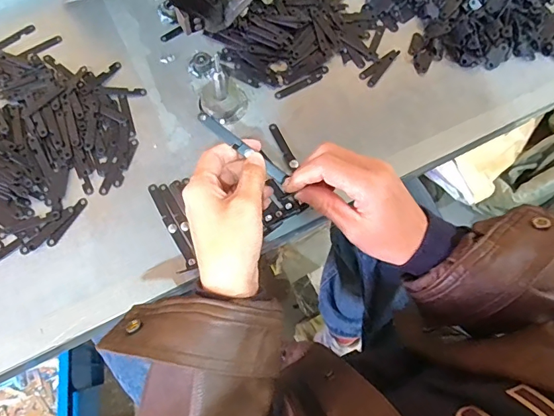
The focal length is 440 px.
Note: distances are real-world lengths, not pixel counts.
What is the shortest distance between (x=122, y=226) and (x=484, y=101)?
0.39 m

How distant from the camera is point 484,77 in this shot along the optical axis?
472 mm

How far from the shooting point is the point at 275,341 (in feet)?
0.98

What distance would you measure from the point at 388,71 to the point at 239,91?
0.16 meters

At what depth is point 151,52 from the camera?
18.14 inches

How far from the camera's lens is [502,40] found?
1.572 ft

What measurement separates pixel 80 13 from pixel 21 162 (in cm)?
19.2

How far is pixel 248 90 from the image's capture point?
45.1cm

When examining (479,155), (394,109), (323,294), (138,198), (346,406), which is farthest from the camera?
(479,155)

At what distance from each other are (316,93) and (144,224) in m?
0.22

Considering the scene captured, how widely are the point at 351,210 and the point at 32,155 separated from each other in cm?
30.8

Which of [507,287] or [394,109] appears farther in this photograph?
[394,109]

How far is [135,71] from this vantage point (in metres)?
0.45

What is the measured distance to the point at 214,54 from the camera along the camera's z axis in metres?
0.46

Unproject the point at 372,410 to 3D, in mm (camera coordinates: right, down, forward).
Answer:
(54, 114, 250)

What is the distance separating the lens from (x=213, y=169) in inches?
12.70

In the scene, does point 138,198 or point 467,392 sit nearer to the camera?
point 467,392

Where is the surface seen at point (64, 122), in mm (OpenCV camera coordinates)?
(-209, -84, 421)

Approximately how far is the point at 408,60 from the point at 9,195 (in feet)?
1.39

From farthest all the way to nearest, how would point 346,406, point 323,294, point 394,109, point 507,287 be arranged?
point 323,294 → point 394,109 → point 507,287 → point 346,406

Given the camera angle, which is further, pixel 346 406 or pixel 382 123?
pixel 382 123

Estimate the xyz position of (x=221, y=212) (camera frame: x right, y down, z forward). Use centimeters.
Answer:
(-3.8, 0.3, 29.6)

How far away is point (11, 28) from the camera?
0.47 metres
